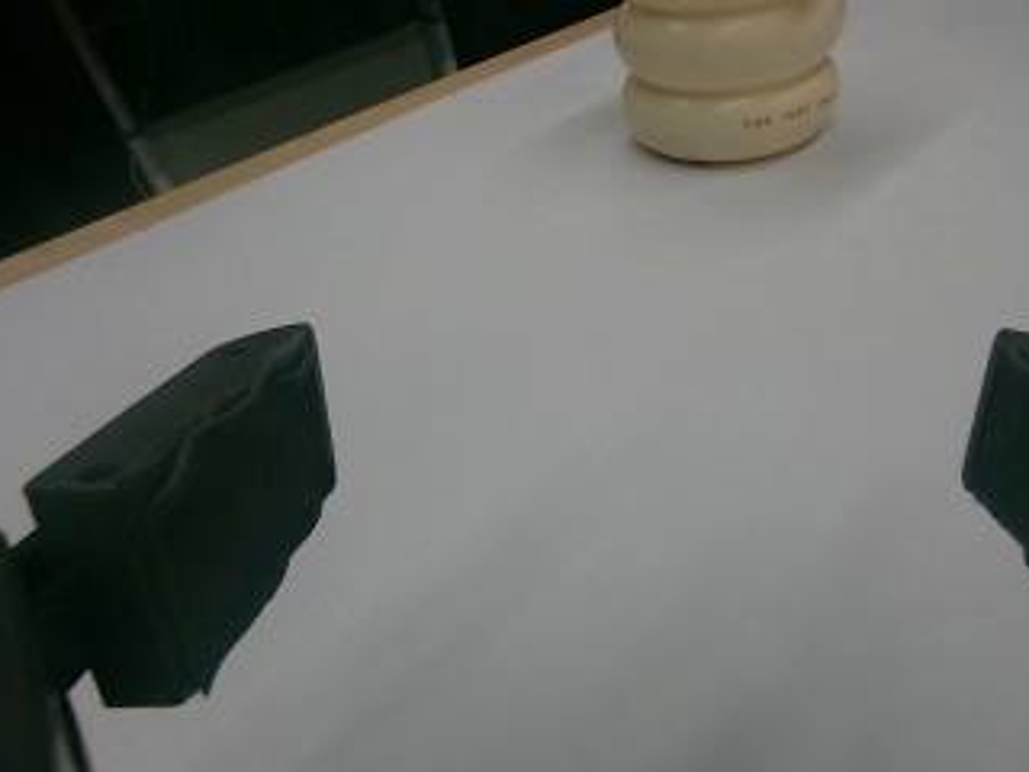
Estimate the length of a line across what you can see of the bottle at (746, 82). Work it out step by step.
Actual span: about 9.2 cm
Opposite edges: (628, 82), (834, 82)
Span in pixels = 834 - 628 = 206 px
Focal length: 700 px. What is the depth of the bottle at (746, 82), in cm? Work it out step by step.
Distance = focal length * actual span / span in pixels = 700 * 9.2 / 206 = 31.3 cm
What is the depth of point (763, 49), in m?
0.283
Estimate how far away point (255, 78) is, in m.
1.572
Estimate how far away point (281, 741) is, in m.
0.144
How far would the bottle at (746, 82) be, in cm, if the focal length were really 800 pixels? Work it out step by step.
Distance = focal length * actual span / span in pixels = 800 * 9.2 / 206 = 35.7 cm
